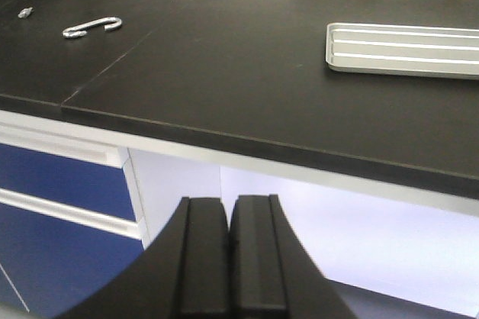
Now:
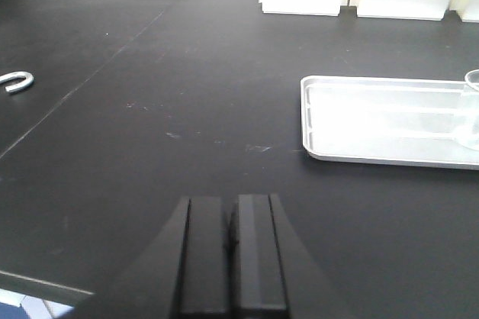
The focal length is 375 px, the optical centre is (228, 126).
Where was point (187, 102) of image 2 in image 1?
[238, 39]
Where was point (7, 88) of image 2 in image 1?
[105, 27]
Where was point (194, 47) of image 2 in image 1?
[242, 6]
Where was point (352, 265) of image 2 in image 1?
[354, 121]
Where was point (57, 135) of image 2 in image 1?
[147, 55]
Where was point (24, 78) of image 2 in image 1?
[115, 21]
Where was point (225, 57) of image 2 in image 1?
[266, 13]
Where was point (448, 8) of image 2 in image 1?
out of view
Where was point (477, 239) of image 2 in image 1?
[443, 112]
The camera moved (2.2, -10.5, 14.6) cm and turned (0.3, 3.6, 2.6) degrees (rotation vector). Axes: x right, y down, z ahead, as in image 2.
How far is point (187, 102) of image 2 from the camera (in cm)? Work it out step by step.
Same point in image 1: (238, 39)
Lens distortion: small
With the camera's turn undone = (238, 39) rotated by (-0.3, -3.6, -2.6) degrees = (211, 41)
Disparity in y = 41 − 102 = -61 px
Pixels from centre = 41 − 126 = -85 px
Depth = (focal length × move down − pixels from centre × move ahead) ÷ disparity = (375 × (-10.5) − (-85) × 14.6) ÷ (-61) = (-3937.5 − (-1241)) ÷ (-61) = -2696.5 ÷ (-61) = 44.2 cm
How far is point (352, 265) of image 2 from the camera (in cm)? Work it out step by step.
Same point in image 1: (354, 121)
Lens distortion: small
With the camera's turn undone = (354, 121) rotated by (-0.3, -3.6, -2.6) degrees = (328, 118)
Disparity in y = 118 − 265 = -147 px
Pixels from centre = 118 − 126 = -8 px
Depth = (focal length × move down − pixels from centre × move ahead) ÷ disparity = (375 × (-10.5) − (-8) × 14.6) ÷ (-147) = (-3937.5 − (-116.8)) ÷ (-147) = -3820.7 ÷ (-147) = 26.0 cm
